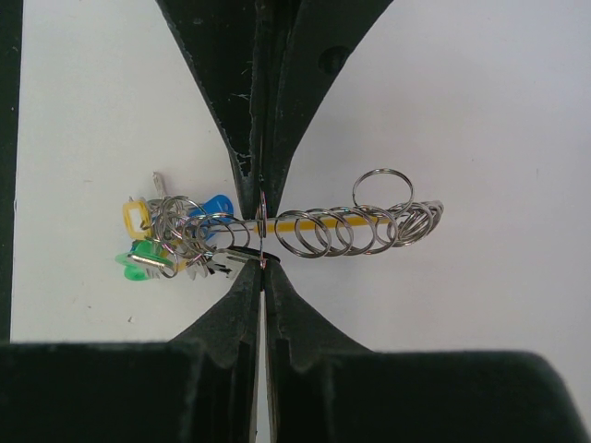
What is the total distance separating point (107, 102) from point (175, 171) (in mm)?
63

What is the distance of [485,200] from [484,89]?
0.119 metres

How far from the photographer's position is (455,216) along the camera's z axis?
414 millimetres

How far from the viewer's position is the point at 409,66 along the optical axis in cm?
38.7

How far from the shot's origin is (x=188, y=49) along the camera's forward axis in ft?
0.279

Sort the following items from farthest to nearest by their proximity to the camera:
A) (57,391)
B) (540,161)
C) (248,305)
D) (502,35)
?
(540,161) → (502,35) → (248,305) → (57,391)

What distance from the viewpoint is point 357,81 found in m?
0.357

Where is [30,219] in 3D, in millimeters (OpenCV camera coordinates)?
(-163, -1, 231)

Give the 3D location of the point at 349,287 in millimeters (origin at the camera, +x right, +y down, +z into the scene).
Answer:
(46, 57, 348)

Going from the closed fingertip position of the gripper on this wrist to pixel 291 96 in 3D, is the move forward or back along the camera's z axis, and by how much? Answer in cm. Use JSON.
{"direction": "back", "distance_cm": 4.5}

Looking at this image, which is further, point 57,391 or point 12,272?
point 12,272

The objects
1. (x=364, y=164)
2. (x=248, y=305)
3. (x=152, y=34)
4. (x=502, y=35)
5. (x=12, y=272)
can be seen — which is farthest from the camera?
(x=502, y=35)

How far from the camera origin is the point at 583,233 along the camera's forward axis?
52.7cm

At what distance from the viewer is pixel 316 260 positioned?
1.088 ft

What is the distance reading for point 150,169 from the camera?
0.268 metres

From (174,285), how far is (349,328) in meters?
0.158

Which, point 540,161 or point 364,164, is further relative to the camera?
point 540,161

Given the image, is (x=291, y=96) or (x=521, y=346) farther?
(x=521, y=346)

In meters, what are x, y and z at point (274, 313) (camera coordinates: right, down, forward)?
(-0.005, 0.021, 0.093)

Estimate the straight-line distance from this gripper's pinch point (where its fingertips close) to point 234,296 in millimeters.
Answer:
46

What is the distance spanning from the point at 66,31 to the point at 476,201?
39.6 cm

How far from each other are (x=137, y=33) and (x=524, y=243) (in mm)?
448

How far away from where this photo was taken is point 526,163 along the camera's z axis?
1.551 feet

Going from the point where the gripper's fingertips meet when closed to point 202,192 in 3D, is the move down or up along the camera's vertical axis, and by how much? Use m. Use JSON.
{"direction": "up", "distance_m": 0.038}

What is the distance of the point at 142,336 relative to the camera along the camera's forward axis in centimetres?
26.3

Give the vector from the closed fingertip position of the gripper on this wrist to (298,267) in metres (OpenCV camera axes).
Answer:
(0.015, 0.020, 0.175)

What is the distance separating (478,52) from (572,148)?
0.192 m
